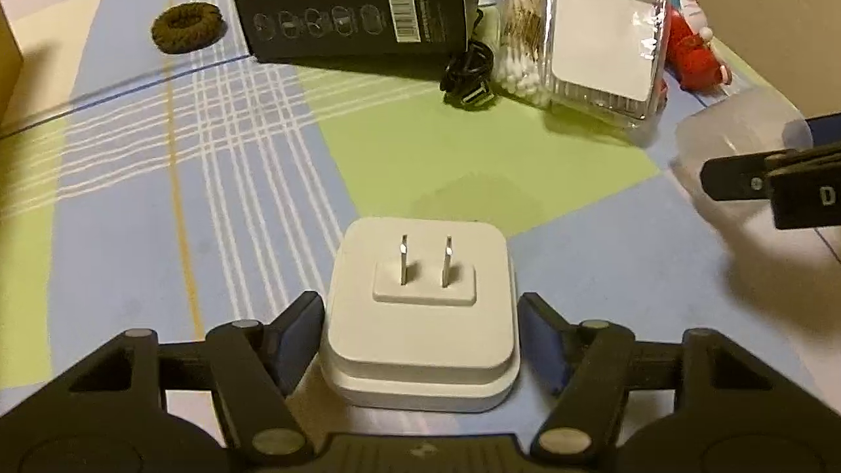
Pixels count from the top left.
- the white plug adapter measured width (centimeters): 5.7
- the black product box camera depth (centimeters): 23.6
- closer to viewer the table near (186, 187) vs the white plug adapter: white plug adapter
